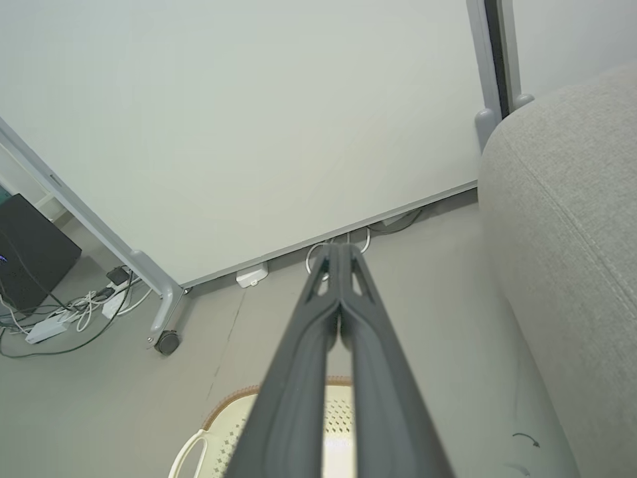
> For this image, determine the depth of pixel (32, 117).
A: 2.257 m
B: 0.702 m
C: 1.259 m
B
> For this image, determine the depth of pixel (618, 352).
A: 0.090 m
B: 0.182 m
B
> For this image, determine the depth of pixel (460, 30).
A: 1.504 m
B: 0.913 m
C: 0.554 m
C
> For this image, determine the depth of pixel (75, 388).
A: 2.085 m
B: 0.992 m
B
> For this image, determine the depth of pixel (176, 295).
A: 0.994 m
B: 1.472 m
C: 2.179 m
A
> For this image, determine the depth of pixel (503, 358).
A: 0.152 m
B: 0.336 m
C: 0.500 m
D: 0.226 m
C
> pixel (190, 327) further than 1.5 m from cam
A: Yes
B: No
B
